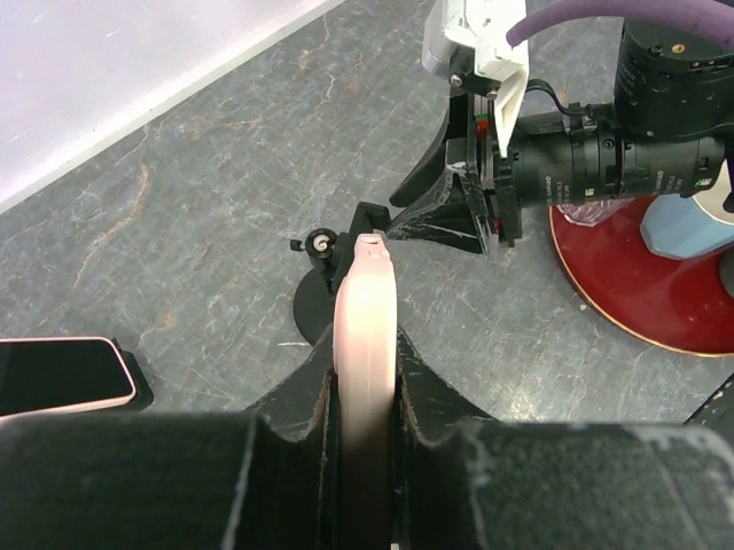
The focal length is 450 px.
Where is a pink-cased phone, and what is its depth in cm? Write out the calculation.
Location: (365, 315)
Endpoints: (338, 391), (393, 391)
Span in the image = 393 - 338 = 55 px
Actual span ~ 1.1 cm
Depth = focal length * actual span / span in the image = 450 * 1.1 / 55 = 9.0 cm
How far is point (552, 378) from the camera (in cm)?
47.8
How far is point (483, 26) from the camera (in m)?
0.200
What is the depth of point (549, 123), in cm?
25.9
